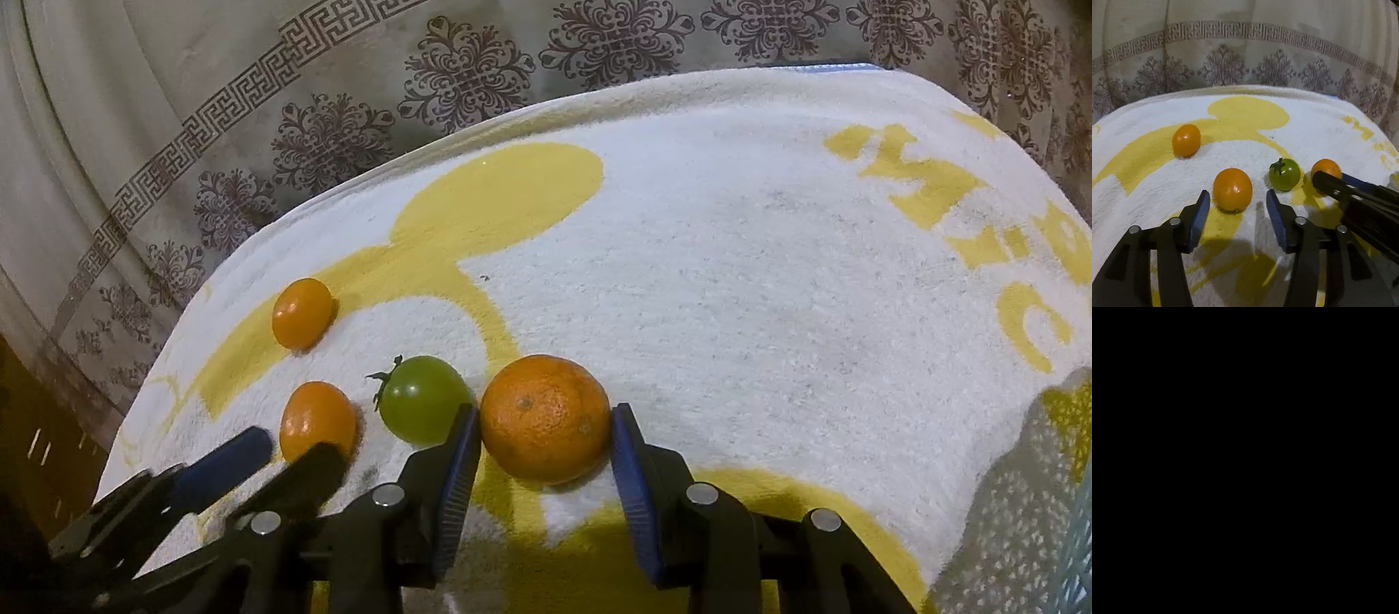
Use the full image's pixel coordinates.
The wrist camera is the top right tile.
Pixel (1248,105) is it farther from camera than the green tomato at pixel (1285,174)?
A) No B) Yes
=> B)
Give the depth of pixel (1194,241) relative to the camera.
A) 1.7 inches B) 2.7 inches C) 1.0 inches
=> B)
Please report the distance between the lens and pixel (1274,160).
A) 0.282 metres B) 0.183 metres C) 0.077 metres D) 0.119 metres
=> B)
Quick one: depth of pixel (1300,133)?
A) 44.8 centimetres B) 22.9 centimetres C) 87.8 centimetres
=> B)
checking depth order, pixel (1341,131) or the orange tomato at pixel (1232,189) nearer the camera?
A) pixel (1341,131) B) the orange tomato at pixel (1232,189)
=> B)
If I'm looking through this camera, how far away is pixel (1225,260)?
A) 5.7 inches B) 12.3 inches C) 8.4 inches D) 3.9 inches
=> D)
